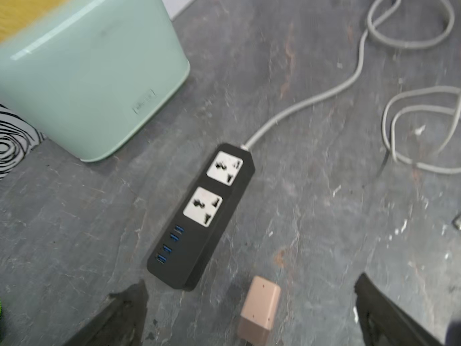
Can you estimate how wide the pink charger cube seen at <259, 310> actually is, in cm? 2.8 cm.
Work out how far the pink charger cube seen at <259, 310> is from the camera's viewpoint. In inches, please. 7.3 in.
